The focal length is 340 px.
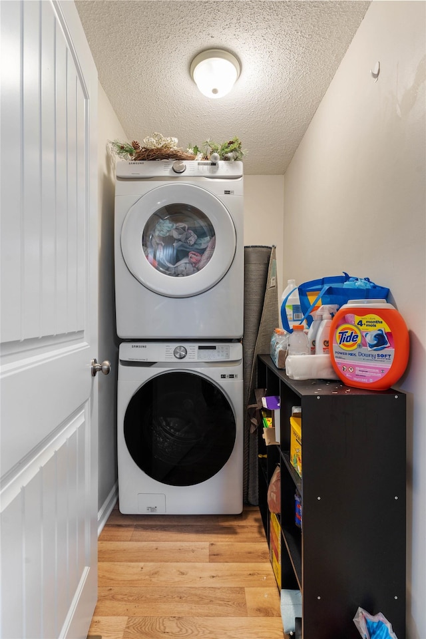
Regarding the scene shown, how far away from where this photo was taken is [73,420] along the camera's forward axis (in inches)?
37.4

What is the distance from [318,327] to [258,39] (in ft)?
4.20

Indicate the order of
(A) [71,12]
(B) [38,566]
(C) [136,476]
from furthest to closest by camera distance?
1. (C) [136,476]
2. (A) [71,12]
3. (B) [38,566]

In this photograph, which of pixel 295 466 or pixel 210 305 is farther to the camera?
pixel 210 305

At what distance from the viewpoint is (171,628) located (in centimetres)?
115

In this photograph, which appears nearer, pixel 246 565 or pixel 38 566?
pixel 38 566

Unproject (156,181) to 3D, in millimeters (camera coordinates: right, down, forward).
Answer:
(-285, -699, 1729)

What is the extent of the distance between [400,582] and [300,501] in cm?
32

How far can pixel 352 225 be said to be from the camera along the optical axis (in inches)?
57.6

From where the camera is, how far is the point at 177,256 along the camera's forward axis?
1.76 metres

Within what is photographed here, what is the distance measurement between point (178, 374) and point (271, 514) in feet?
2.47

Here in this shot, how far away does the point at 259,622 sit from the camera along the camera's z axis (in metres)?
1.17

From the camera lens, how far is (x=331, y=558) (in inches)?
36.8

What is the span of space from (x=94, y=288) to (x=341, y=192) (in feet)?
3.97

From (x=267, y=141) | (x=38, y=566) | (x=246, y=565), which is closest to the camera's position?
(x=38, y=566)

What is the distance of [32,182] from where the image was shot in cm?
69

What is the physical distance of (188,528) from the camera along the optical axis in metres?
1.68

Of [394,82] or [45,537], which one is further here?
[394,82]

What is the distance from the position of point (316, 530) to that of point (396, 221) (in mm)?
945

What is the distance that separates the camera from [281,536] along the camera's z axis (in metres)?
1.24

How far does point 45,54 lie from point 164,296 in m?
1.08

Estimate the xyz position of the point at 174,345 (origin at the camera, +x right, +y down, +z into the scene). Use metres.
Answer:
(-0.20, 0.13, 1.74)

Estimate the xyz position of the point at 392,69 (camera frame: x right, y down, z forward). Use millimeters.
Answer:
(580, -808, 1104)
